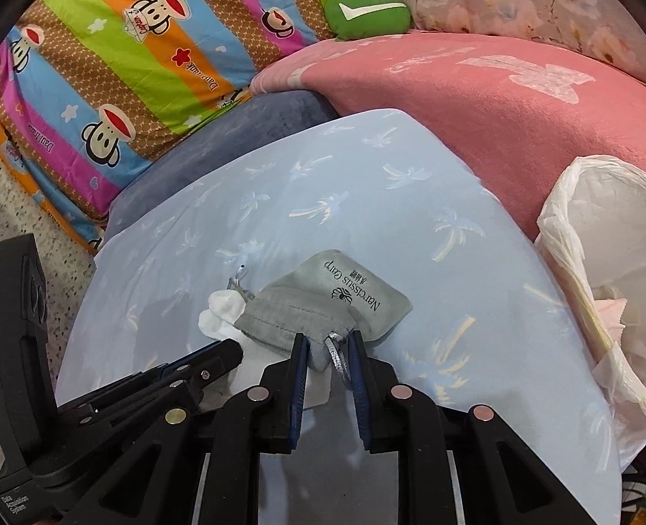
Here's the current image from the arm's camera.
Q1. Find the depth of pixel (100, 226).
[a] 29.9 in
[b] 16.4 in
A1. [a]

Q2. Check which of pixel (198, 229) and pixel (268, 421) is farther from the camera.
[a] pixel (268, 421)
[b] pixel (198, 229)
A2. [b]

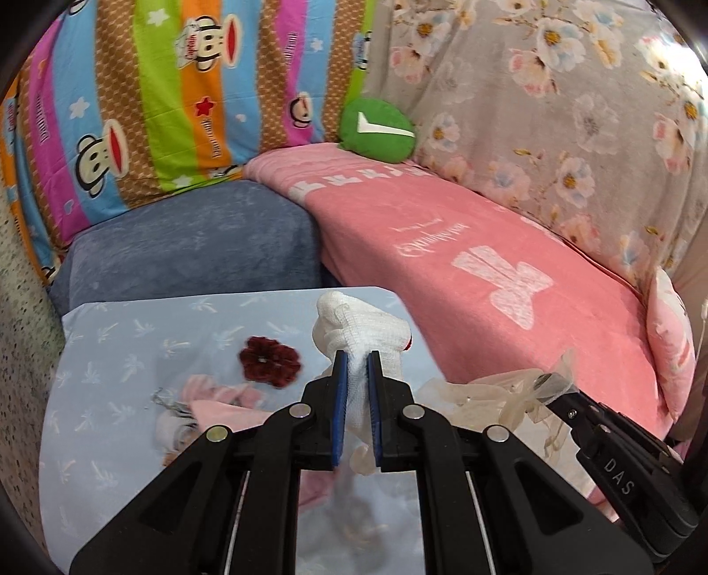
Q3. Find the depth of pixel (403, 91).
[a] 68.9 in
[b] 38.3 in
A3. [b]

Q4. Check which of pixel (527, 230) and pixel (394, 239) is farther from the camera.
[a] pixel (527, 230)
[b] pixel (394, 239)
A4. [a]

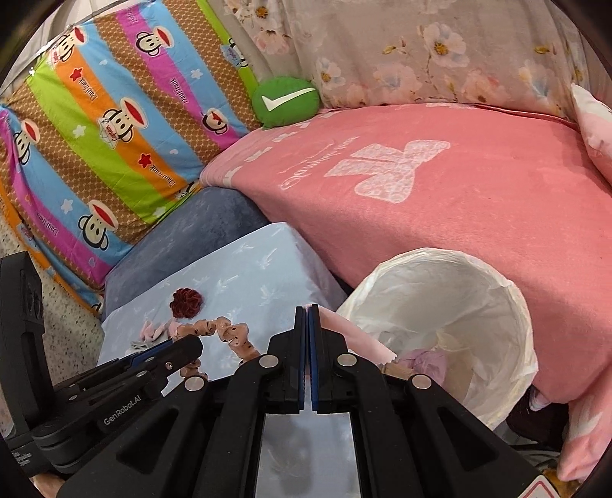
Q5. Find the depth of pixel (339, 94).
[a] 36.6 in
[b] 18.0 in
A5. [a]

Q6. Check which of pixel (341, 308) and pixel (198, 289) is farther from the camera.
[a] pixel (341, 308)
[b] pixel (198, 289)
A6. [b]

